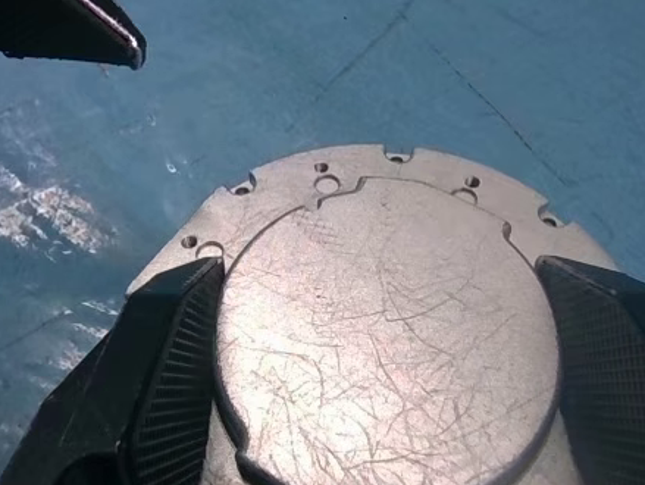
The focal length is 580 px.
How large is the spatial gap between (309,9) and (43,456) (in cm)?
18.1

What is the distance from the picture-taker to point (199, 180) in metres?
0.16

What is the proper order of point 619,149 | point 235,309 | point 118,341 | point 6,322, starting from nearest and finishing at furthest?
1. point 118,341
2. point 235,309
3. point 6,322
4. point 619,149

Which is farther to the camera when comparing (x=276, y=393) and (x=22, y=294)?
(x=22, y=294)

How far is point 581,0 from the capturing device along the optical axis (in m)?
0.22

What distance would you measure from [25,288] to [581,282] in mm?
121

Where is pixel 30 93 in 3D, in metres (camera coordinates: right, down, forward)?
(-0.089, -0.045, 0.172)

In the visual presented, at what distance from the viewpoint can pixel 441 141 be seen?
17.3cm

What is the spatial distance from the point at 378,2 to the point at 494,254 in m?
0.14

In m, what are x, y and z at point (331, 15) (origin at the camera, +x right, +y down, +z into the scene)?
(0.003, -0.081, 0.203)

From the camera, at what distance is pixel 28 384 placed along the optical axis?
0.13m

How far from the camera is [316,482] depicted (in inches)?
3.09

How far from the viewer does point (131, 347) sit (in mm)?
73

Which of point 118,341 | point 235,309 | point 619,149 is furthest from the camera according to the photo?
point 619,149

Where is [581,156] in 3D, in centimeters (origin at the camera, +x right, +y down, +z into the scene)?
(7.8, -2.6, 17.4)

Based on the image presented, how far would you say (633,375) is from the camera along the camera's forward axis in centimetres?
7.5

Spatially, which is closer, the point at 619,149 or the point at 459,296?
the point at 459,296

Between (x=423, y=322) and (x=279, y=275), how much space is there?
0.99 inches

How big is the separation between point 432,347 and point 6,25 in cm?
9.3

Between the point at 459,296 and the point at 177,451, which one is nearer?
the point at 177,451

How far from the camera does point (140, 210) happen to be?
0.15 meters

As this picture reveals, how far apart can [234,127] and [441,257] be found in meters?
0.09

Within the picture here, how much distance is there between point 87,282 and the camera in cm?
14.0
